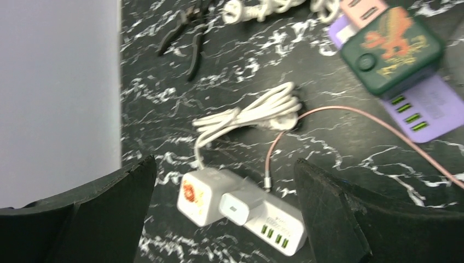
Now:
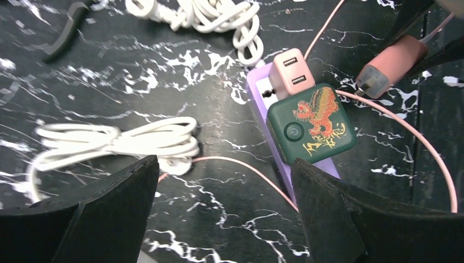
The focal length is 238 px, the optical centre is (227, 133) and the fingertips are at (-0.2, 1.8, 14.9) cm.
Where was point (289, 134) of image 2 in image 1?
[362, 65]
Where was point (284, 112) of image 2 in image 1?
[354, 48]
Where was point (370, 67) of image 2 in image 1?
out of view
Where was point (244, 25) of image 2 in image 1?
out of view
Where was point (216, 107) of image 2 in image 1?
[310, 66]
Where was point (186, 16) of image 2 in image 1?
[267, 6]
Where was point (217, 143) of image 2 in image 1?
[317, 97]
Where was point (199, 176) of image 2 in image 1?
[308, 129]
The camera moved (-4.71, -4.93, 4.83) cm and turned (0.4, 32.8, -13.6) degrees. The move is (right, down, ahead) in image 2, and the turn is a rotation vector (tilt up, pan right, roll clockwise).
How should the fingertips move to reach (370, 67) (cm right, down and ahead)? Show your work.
Same point in image 1: out of view, so can't triangulate
Depth by eye ≈ 20.7 cm
Right of the camera ≈ 12.6 cm
Down from the camera ≈ -5.8 cm
From the fingertips = (right, down, depth) - fingertips = (12.6, -5.8, 20.7) - (-0.2, 1.8, 14.9) = (12.8, -7.6, 5.8) cm
Between the fingers? no
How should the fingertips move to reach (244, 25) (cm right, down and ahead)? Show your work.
Same point in image 1: out of view, so can't triangulate
Depth by eye ≈ 26.0 cm
Right of the camera = (x - centre x) * depth / focal length = (244 - 227) * 26.0 / 238 = 1.9 cm
Down from the camera = (y - centre y) * depth / focal length = (25 - 133) * 26.0 / 238 = -11.8 cm
From the fingertips = (right, down, depth) - fingertips = (1.9, -11.8, 26.0) - (-0.2, 1.8, 14.9) = (2.1, -13.6, 11.1) cm
Between the fingers? no
